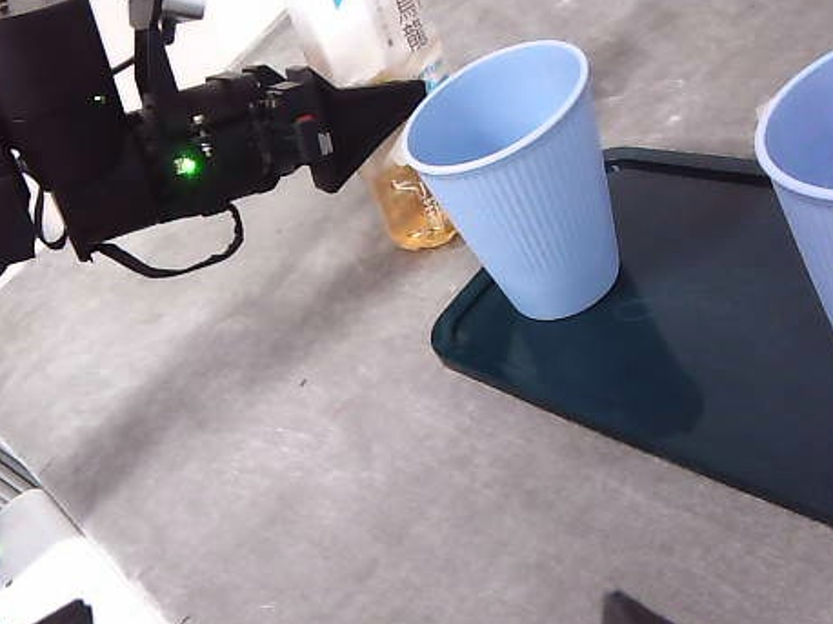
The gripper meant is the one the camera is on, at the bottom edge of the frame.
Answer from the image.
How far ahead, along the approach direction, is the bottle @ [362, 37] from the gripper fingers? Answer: 0.338 m
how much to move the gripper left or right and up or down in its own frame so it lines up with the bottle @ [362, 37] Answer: 0.007 m right, 0.103 m up
